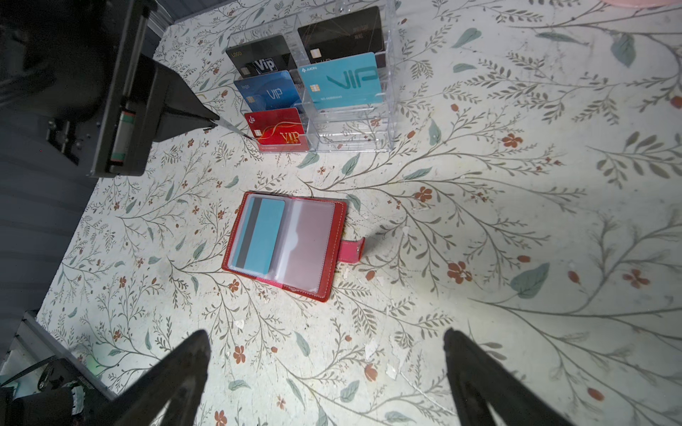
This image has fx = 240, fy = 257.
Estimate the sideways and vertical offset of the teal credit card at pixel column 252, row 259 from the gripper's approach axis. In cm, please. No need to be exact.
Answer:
left 9 and down 10
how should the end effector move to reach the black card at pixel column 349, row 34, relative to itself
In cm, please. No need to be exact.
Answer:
right 2, up 12 and forward 22
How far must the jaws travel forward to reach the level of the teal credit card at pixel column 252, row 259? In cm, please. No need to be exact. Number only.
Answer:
17
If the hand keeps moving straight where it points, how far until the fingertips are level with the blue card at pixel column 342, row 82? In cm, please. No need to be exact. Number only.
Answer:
23
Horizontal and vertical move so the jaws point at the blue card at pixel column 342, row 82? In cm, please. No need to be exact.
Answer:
right 2 and up 8
